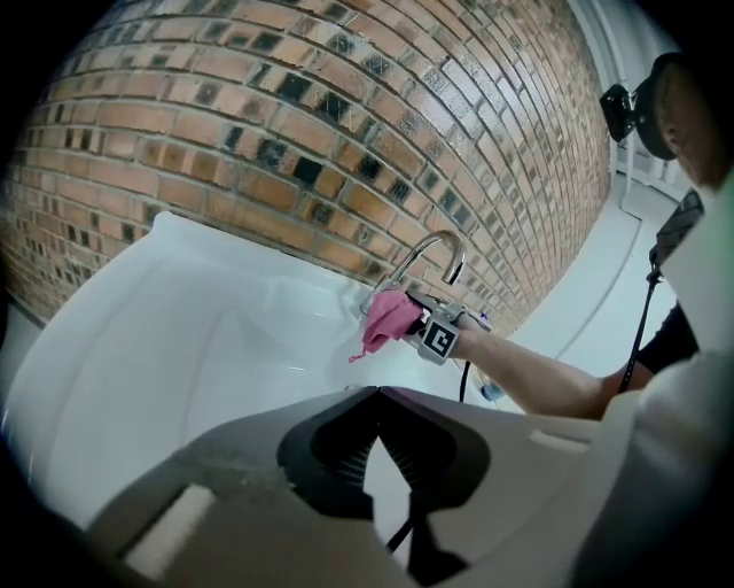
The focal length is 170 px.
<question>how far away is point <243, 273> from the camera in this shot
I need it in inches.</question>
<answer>Estimated at 11.3 in.</answer>
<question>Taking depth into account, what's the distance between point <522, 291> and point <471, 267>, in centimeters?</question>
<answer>They're about 55.1 cm apart.</answer>
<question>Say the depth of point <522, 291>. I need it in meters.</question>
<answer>Looks like 0.775 m.</answer>
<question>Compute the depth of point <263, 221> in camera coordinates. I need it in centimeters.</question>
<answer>29.4 cm.</answer>
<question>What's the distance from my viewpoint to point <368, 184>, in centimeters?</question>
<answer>30.9 cm or so.</answer>
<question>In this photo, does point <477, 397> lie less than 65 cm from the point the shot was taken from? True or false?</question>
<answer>true</answer>
